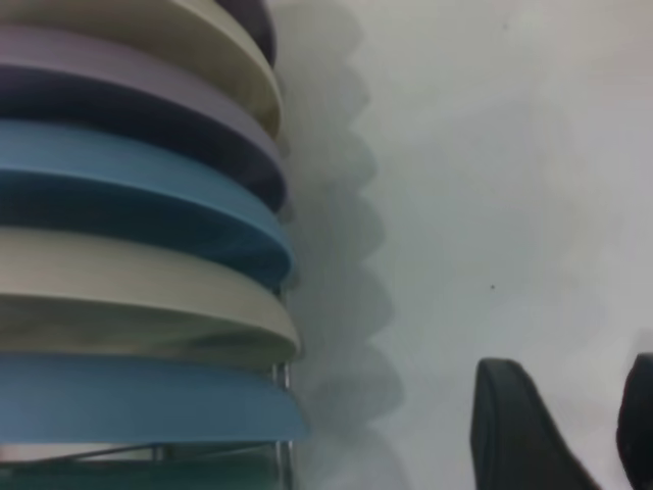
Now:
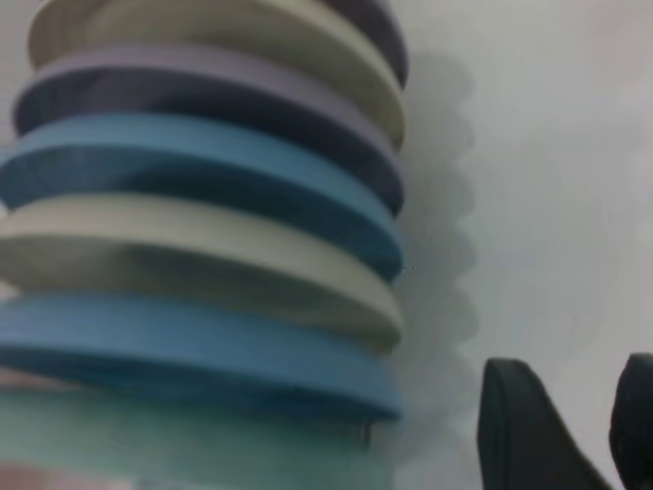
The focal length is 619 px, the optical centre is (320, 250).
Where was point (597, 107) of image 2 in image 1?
[492, 42]
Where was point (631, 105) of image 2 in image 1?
[527, 34]
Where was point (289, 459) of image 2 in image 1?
out of view
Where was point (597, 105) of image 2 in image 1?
[491, 39]
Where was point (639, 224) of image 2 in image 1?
[549, 168]
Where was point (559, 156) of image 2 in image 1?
[458, 103]
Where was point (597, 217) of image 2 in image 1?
[504, 167]
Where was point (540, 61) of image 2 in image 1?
out of view
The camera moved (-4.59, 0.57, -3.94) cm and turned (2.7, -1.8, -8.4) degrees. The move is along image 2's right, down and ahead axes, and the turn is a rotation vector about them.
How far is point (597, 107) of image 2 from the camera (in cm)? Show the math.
In image 1: (492, 42)
Lens distortion: small
Without the rotation = (492, 42) rotated by (-2.7, 1.8, 8.4) degrees = (537, 100)
Shift in x = 537 - 597 = -60 px
Pixels from centre = 537 - 320 = 217 px
Depth = (focal length · move right - pixels from centre · move ahead) / shift = (619 · (-4.59) - 217 · (-3.94)) / (-60) = (-2841.21 - (-854.98)) / (-60) = -1986.23 / (-60) = 33.1 cm
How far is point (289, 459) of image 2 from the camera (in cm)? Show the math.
In image 1: out of view, so can't triangulate
Estimated depth ≈ 21.6 cm
